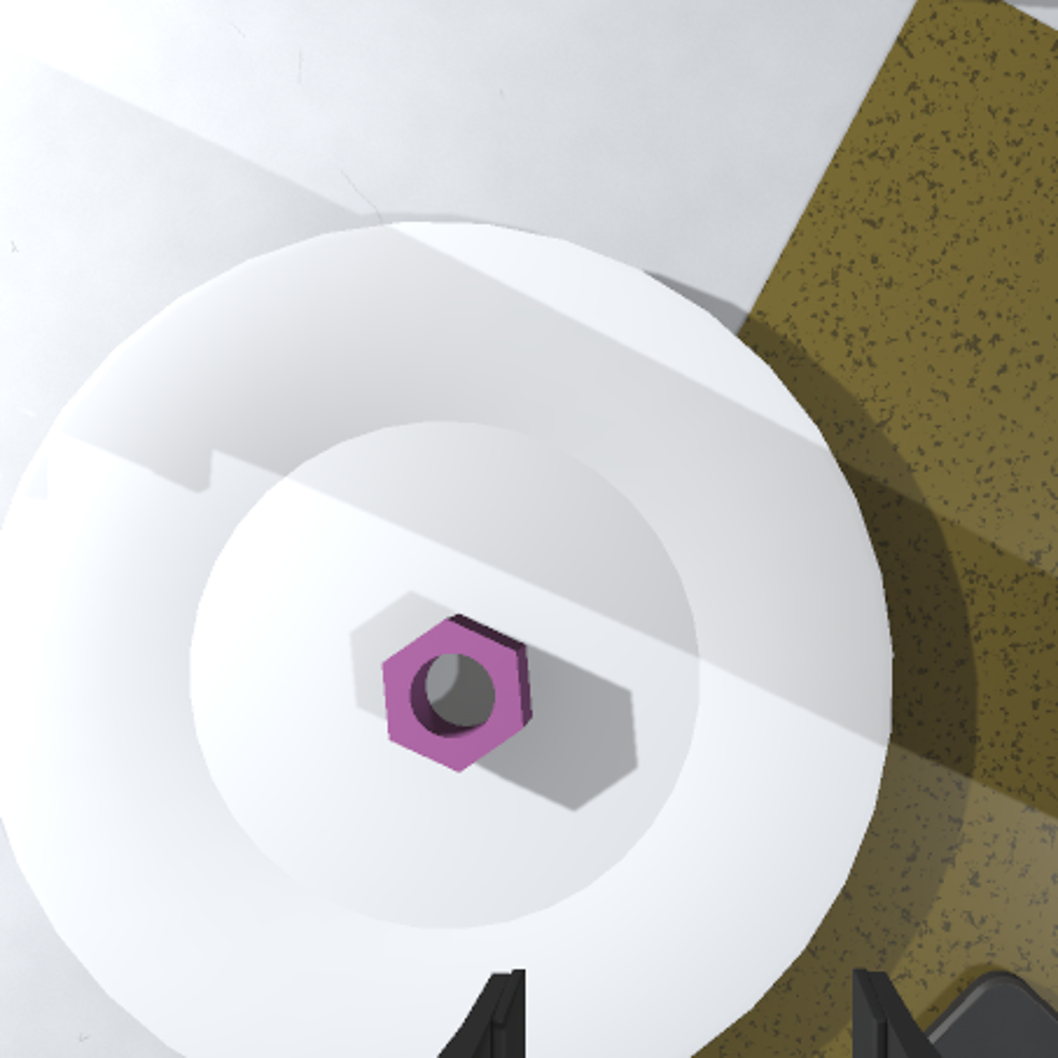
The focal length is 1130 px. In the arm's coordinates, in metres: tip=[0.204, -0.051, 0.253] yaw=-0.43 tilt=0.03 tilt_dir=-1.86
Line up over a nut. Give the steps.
Nut: pixel (421, 715)
Spot straight below the gripper: (686, 721)
Offset right in the image: about -0.077 m
Offset up in the image: about 0.004 m
Image right, in the arm's axes = (cos(yaw), sin(yaw)) = (cos(-0.43), sin(-0.43)) = (0.909, -0.417)
Image up, in the arm's axes = (-sin(yaw), cos(yaw)) = (0.417, 0.909)
Move = offset right * image right + offset up * image up = -0.077 * (0.909, -0.417) + 0.004 * (0.417, 0.909) = (-0.068, 0.036) m
New position = tip + move = (0.204, -0.051) + (-0.068, 0.036) = (0.136, -0.015) m
Length of the move = sqrt((-0.068)^2 + 0.036^2) = 0.077 m
Lined up already (within 0.02 m)? 0.077 >= 0.02, so no
